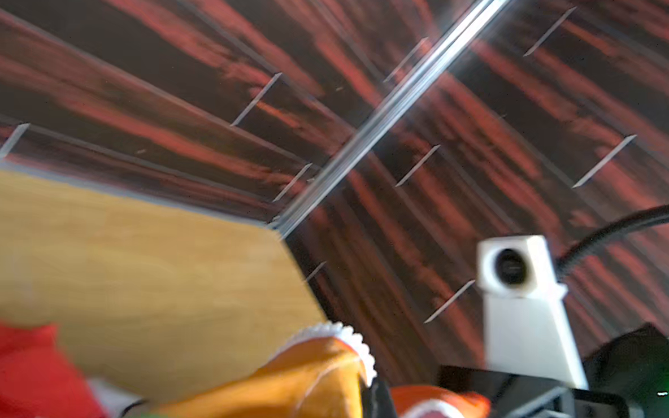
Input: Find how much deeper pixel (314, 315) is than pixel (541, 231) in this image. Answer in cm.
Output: 10.5cm.
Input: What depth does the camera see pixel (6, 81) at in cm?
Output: 41.7cm.
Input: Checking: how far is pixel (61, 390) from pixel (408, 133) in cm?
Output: 65.6cm.
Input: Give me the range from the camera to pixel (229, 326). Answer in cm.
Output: 54.5cm.
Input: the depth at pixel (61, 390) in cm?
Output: 31.1cm.
